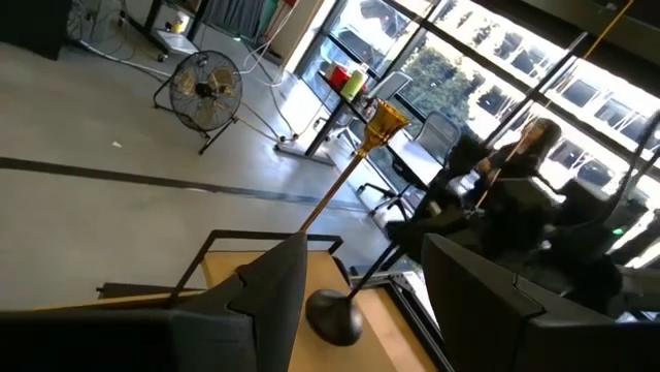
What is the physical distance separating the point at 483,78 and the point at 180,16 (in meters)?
3.107

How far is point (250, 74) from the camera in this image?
13.145 feet

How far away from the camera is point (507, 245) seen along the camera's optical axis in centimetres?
31.0

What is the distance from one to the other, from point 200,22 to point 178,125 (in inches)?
63.75

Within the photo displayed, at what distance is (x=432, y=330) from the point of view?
0.756 m

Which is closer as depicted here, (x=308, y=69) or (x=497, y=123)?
(x=497, y=123)

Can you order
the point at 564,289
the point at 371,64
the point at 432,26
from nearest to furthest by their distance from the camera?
the point at 564,289 → the point at 432,26 → the point at 371,64

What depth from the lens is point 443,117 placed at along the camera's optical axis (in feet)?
10.461

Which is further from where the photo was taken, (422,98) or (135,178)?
(422,98)

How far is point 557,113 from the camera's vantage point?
305.6 cm

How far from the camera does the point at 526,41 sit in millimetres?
3208

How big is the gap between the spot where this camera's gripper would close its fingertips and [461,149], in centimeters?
21.1

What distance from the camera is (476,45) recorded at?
11.487 feet

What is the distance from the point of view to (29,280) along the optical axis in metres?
1.112

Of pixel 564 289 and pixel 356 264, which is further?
pixel 356 264

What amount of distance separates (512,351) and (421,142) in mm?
3388

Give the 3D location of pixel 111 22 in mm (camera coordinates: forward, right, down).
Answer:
(2508, -1682, -1268)

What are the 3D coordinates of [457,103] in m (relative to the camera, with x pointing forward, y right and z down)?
(3.654, 1.365, -0.937)

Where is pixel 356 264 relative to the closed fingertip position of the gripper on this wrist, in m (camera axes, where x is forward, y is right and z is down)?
(2.286, 0.156, 0.516)

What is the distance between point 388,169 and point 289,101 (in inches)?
58.38

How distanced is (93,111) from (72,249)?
1031 mm

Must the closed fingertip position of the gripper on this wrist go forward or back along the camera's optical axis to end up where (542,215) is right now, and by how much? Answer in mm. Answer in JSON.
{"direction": "forward", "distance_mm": 171}

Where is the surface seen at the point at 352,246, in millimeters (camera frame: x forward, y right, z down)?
(2545, 145, 434)

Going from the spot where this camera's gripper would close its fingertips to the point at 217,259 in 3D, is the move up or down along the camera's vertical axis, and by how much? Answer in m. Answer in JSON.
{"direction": "down", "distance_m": 0.059}

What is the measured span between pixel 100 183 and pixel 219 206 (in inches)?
23.64

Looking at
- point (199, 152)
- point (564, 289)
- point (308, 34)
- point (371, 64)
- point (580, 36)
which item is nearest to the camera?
point (564, 289)

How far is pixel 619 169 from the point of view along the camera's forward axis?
276.9 cm
